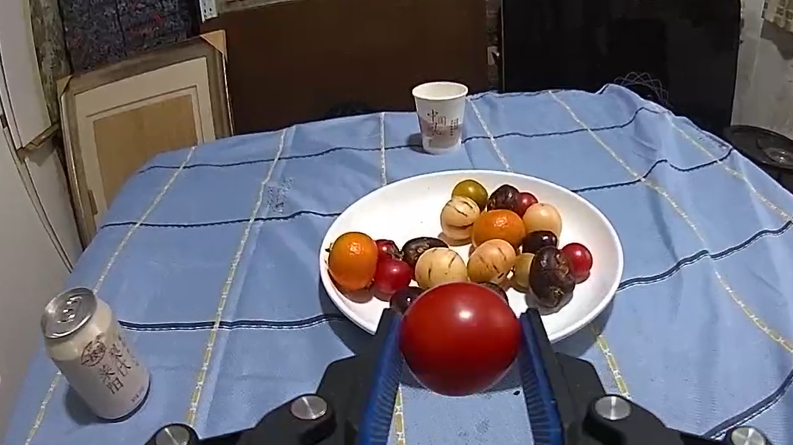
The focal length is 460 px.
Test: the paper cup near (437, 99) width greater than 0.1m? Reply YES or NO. NO
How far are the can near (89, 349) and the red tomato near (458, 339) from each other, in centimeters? Approximately 28.2cm.
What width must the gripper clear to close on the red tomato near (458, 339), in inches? Close to 1.1in.
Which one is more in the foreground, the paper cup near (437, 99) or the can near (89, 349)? The can, by the look of it.
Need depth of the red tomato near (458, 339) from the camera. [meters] Roughly 0.105m from the viewpoint.
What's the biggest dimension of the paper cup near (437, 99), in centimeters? Looks like 9.9cm.
